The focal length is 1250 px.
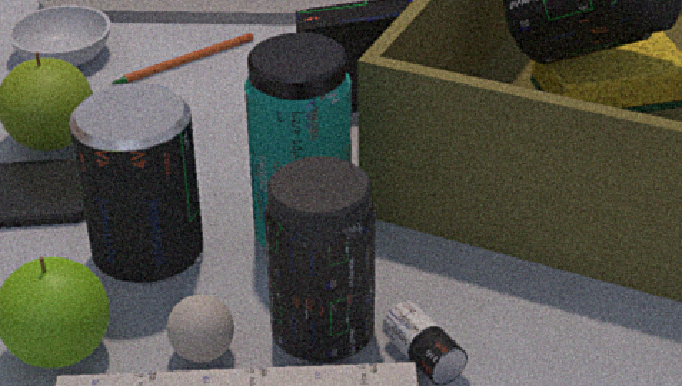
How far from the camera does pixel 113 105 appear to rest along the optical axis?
2.507 feet

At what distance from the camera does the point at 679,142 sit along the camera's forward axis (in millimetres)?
717

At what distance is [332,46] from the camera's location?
0.765 meters

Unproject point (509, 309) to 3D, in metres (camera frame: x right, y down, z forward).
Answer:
(0.104, 0.072, 0.772)

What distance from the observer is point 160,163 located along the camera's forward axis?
0.744m

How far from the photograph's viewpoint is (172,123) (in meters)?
0.746

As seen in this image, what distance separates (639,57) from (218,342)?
42.3cm

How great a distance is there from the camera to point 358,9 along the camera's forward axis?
3.057ft

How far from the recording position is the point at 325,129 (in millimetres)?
755

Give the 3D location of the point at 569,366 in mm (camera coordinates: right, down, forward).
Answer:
(134, 102, 730)

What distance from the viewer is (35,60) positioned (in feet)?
2.969

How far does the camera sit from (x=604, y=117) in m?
0.730

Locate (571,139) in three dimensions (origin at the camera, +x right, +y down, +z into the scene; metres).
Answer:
(0.137, -0.032, 0.748)

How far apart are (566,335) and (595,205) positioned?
0.081m
